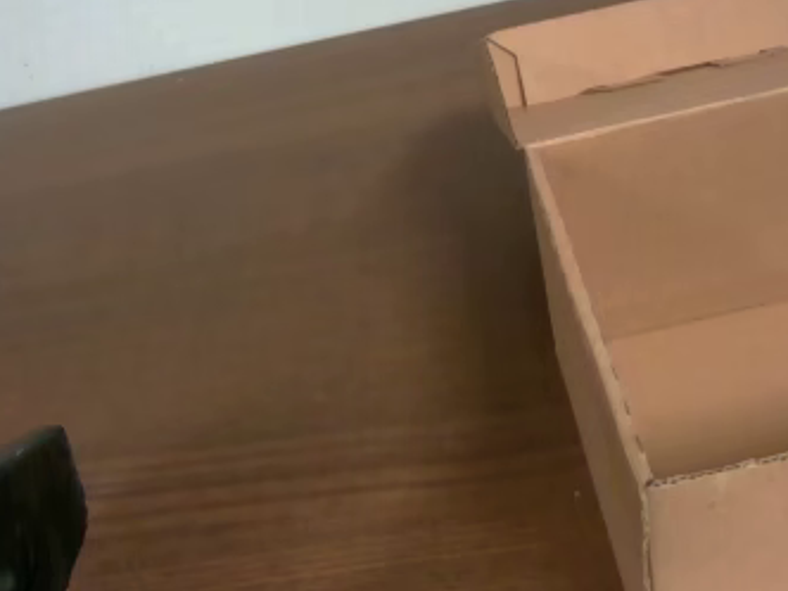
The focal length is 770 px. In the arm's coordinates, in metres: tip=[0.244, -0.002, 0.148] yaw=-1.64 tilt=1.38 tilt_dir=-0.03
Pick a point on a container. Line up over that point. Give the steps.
Container: pixel (782, 200)
Going straight down, the gripper lands: below the image
Gap right in the image ≈ 0.101 m
Gap up in the image ≈ 0.170 m
Image right, in the arm's axes = (cos(yaw), sin(yaw)) = (cos(-1.64), sin(-1.64)) = (-0.069, -0.998)
Image up, in the arm's axes = (-sin(yaw), cos(yaw)) = (0.998, -0.069)
Move = gap right · image right + gap up · image up = 0.101 · (-0.069, -0.998) + 0.170 · (0.998, -0.069) = (0.163, -0.113) m
New position = tip + move = (0.244, -0.002) + (0.163, -0.113) = (0.407, -0.115) m
Distance to move = √(0.163² + (-0.113)²) = 0.198 m
Lined up to begin with (within 0.02 m)? 0.198 ≥ 0.02, so no
